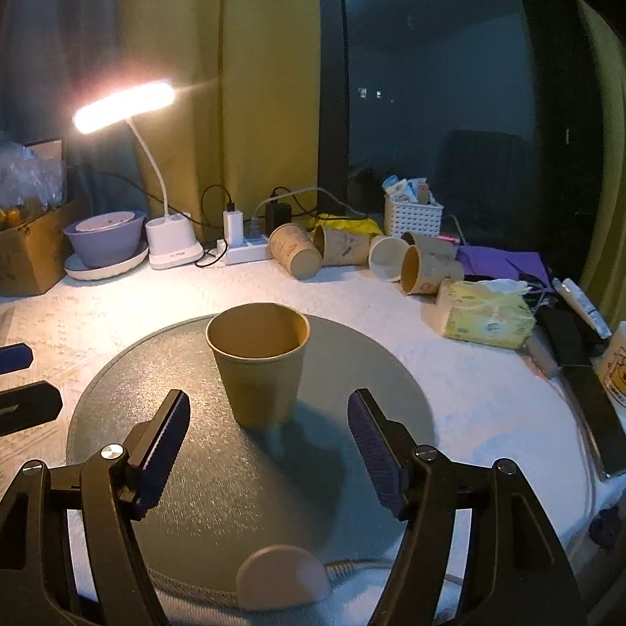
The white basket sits 459 millimeters from the camera.
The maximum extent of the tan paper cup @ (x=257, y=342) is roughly 92 millimeters.
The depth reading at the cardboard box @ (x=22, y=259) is 367 millimeters.
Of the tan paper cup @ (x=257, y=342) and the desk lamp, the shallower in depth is the tan paper cup.
